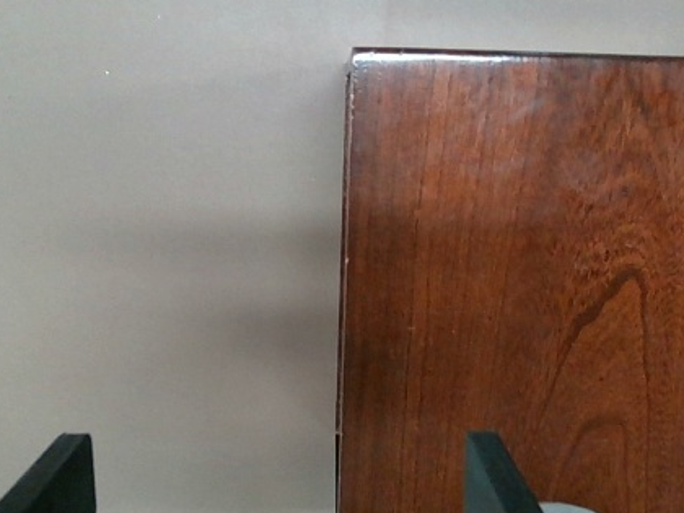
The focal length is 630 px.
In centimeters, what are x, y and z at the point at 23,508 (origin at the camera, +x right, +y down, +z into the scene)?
(-6.0, 4.8, 11.9)

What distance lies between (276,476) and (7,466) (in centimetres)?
26.0

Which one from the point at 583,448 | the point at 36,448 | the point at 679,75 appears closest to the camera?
the point at 679,75

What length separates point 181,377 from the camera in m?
0.589

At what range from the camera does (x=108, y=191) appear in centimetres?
54.3

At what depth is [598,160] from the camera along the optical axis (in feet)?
1.101

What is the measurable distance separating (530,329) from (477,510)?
22.9cm

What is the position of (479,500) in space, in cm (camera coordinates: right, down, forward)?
(3.0, 5.3, 14.1)

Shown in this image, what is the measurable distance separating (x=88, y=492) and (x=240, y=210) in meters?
0.412

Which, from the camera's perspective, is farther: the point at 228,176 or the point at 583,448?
the point at 228,176

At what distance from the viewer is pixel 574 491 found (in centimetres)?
38.7

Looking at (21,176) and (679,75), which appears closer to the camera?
(679,75)

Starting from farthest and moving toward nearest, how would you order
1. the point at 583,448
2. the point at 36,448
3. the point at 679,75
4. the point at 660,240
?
the point at 36,448 → the point at 583,448 → the point at 660,240 → the point at 679,75

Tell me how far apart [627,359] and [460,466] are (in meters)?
0.114

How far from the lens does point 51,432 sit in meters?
0.601

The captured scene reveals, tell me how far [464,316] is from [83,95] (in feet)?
1.223

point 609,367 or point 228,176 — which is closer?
point 609,367

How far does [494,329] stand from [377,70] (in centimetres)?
15.7

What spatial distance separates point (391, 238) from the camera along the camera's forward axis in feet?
1.127

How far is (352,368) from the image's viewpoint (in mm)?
363

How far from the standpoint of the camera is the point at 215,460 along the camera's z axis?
611 mm

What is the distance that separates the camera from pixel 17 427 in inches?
23.58

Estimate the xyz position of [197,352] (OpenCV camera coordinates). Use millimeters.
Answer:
(-133, 88, 583)
